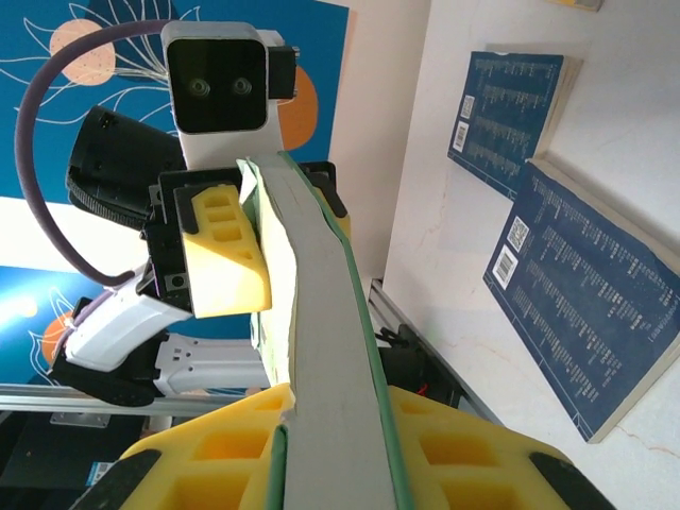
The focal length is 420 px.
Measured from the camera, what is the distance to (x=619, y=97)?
0.29 metres

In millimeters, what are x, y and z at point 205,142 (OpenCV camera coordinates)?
(-62, -53, 196)

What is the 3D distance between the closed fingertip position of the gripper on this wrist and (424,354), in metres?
0.47

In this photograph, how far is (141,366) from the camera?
468 millimetres

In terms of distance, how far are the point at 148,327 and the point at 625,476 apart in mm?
393

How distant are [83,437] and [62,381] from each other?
53.1 centimetres

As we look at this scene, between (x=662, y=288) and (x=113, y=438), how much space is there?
0.99 metres

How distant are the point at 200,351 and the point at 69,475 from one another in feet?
1.92

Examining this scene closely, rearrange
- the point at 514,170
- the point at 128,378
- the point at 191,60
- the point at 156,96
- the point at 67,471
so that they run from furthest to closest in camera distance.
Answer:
the point at 67,471
the point at 156,96
the point at 128,378
the point at 514,170
the point at 191,60

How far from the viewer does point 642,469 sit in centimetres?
24.1

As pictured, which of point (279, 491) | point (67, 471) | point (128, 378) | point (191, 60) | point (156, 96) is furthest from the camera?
point (67, 471)

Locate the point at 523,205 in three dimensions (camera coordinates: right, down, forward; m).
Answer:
(0.162, -0.043, 0.364)

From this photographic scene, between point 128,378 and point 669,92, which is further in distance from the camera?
point 128,378

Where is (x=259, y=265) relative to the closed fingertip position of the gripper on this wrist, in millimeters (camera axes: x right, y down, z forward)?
(-27, -30, 44)

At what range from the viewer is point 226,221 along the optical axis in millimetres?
158

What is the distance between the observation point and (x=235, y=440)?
7.2cm

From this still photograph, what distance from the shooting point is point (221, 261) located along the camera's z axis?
0.14 metres

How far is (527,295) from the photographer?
350 mm

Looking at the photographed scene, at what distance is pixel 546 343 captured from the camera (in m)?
0.32

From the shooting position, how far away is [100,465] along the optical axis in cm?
83.7

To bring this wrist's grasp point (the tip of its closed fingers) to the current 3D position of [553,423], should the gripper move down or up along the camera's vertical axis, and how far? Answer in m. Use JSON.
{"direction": "down", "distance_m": 0.095}

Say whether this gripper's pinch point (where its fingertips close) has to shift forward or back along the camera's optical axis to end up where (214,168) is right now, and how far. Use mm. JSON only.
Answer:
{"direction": "forward", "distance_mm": 102}

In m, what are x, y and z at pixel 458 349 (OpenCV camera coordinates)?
(0.137, 0.106, 0.472)

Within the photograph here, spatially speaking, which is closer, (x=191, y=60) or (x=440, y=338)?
(x=191, y=60)

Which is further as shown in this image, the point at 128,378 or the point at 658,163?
the point at 128,378

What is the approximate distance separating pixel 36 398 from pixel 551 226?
87.0cm

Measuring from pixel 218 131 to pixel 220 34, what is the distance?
0.04 m
